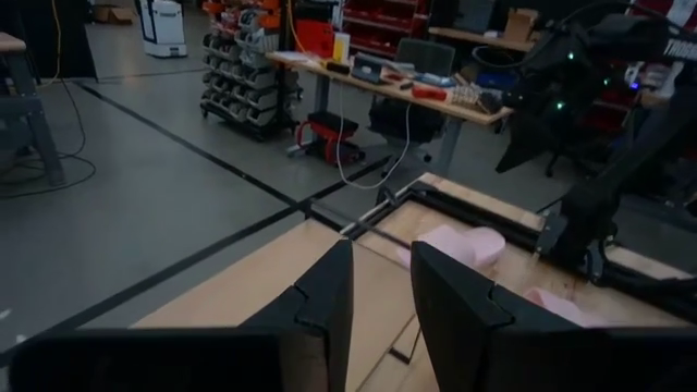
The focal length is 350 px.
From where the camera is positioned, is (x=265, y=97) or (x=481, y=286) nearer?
(x=481, y=286)

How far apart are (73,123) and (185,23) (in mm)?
3320

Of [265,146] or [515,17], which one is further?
[515,17]

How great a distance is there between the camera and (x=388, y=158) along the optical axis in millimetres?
3256

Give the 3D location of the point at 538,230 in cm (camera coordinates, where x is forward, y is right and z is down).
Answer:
(81.6, 43.7, 7.3)

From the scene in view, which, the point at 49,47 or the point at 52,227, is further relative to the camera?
the point at 49,47

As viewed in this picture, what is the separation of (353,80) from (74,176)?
202.1cm

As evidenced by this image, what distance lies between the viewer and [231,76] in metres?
3.131

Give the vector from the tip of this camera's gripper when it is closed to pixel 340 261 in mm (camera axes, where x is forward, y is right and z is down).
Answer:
(-21, -13, -3)

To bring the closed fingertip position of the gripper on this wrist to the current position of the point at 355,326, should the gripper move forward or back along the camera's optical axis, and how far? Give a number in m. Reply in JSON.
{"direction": "forward", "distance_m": 0.445}

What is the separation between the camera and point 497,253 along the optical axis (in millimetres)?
708

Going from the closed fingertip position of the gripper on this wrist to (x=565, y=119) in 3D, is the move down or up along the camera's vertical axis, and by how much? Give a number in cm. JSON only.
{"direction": "up", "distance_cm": 13.9}

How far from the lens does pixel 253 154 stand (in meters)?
3.044

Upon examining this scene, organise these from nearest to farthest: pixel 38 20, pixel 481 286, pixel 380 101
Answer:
pixel 481 286 < pixel 380 101 < pixel 38 20

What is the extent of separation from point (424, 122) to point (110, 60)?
4.617 metres

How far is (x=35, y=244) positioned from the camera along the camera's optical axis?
1817mm

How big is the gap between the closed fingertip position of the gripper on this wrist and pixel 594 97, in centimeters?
55.6

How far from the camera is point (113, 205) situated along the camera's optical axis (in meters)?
2.183

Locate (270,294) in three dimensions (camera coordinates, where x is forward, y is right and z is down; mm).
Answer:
(385, -88, 105)

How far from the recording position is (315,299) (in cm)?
6.8

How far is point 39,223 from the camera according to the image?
196.0cm

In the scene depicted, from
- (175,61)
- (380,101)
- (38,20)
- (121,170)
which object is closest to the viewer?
(121,170)

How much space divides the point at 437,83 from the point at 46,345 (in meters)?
2.634

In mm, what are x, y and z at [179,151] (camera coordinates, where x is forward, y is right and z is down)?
(2909, -1422, -390)

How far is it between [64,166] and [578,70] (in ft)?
10.199

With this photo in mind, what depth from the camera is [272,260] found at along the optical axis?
1.415 ft

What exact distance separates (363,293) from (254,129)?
2894mm
